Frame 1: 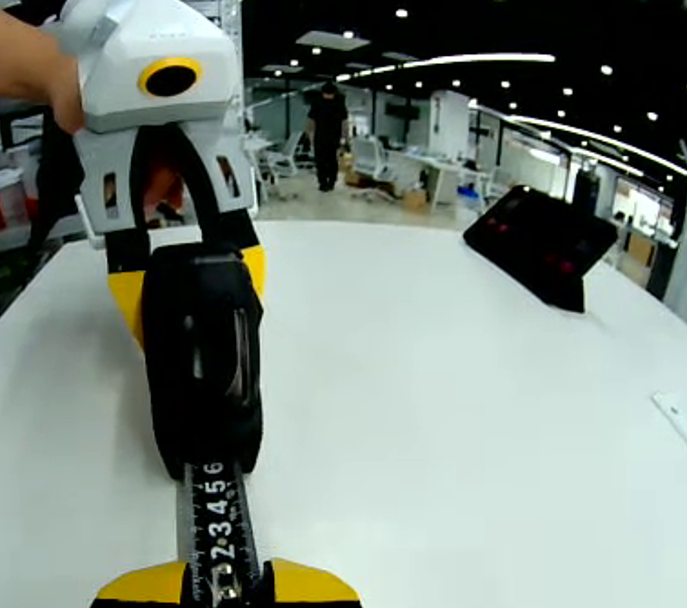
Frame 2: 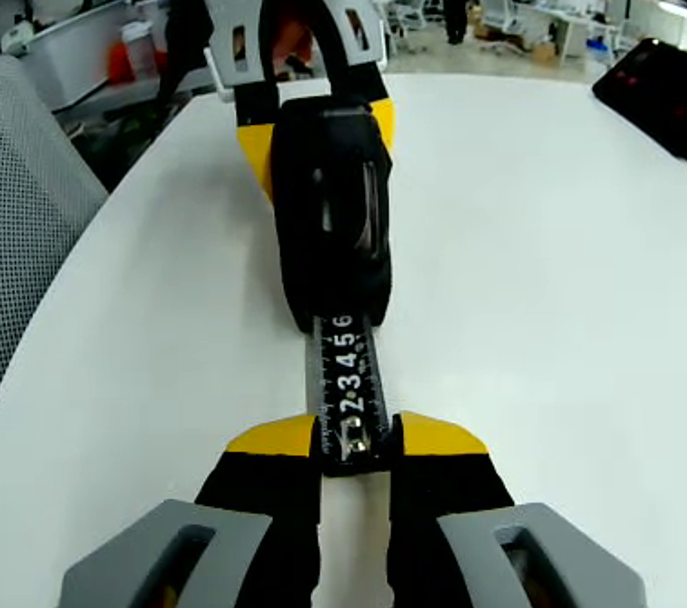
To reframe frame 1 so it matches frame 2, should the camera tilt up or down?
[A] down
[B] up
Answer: [A]
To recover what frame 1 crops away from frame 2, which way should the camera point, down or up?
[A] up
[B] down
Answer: [B]
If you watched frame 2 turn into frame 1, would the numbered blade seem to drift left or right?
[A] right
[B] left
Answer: [B]
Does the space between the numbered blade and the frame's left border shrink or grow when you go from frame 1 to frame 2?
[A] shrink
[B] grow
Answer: [B]
